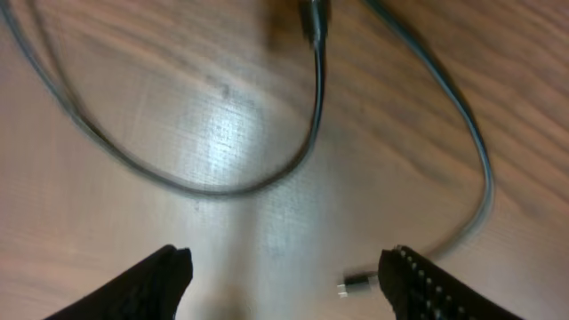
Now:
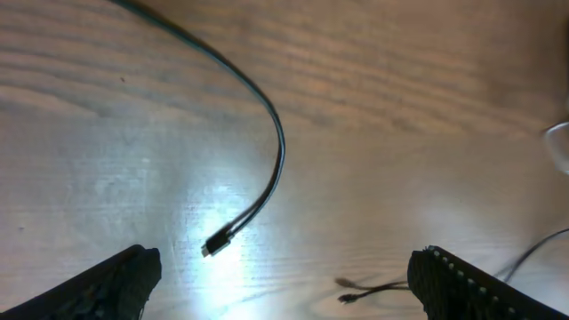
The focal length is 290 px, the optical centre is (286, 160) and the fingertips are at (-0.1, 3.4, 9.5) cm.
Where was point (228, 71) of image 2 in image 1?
[471, 133]
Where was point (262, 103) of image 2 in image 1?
[485, 174]
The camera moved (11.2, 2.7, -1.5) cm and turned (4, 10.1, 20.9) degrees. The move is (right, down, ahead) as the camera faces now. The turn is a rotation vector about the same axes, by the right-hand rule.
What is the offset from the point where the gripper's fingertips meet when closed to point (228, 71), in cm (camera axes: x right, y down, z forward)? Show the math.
In image 1: (471, 133)
Lens distortion: small
With the camera's turn undone = (471, 133) rotated by (-4, -10.1, -20.9) degrees = (390, 105)
Parallax in x = 390 − 228 = 162 px
Pixels from centre = 390 − 286 = 104 px
Depth = (focal length × move right − pixels from centre × move ahead) ÷ parallax = (290 × 11.2 − 104 × (-1.5)) ÷ 162 = (3248 − (-156)) ÷ 162 = 3404 ÷ 162 = 21.0 cm
Right of the camera = (x − centre x) × depth ÷ focal length = (228 − 286) × 21.0 ÷ 290 = -4.2 cm
Down from the camera = (y − centre y) × depth ÷ focal length = (71 − 160) × 21.0 ÷ 290 = -6.4 cm
Offset = (right, down, depth) − fingertips = (-4.2, -6.4, 21.0) − (-0.1, 3.4, 9.5) = (-4.1, -9.8, 11.5) cm
If I closed now, would that point be between the fingertips? no
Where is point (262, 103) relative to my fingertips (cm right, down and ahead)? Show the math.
In image 1: (485, 174)
Lens distortion: small
With the camera's turn undone = (485, 174) rotated by (-4, -10.1, -20.9) degrees = (414, 135)
Parallax in x = 414 − 262 = 152 px
Pixels from centre = 414 − 286 = 128 px
Depth = (focal length × move right − pixels from centre × move ahead) ÷ parallax = (290 × 11.2 − 128 × (-1.5)) ÷ 152 = (3248 − (-192)) ÷ 152 = 3440 ÷ 152 = 22.6 cm
Right of the camera = (x − centre x) × depth ÷ focal length = (262 − 286) × 22.6 ÷ 290 = -1.9 cm
Down from the camera = (y − centre y) × depth ÷ focal length = (103 − 160) × 22.6 ÷ 290 = -4.4 cm
Offset = (right, down, depth) − fingertips = (-1.9, -4.4, 22.6) − (-0.1, 3.4, 9.5) = (-1.8, -7.8, 13.1) cm
If I closed now, would that point be between the fingertips? no
